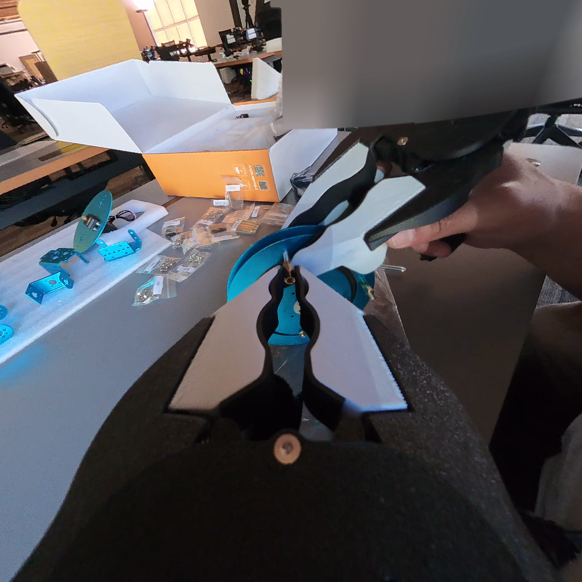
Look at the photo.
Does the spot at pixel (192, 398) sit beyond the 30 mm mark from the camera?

yes

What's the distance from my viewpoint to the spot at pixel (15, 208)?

Close to 907 mm.

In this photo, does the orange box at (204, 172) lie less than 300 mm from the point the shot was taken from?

no

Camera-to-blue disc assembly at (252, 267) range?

Roughly 166 mm from the viewpoint.

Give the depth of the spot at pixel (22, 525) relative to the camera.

The camera is 181 mm from the spot at pixel (22, 525).

